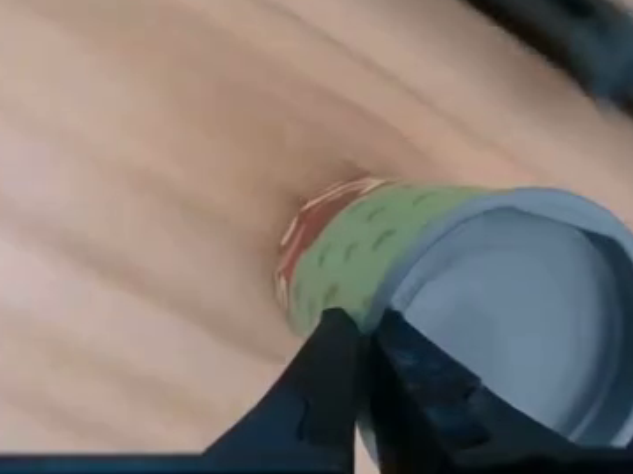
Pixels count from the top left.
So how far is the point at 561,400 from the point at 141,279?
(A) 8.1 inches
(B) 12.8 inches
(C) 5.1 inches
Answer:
(C)
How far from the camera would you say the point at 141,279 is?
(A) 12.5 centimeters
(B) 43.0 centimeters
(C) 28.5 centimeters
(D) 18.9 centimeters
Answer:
(D)
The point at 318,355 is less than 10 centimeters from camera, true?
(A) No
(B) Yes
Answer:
(B)
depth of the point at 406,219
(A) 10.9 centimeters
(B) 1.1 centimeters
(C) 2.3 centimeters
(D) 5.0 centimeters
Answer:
(A)
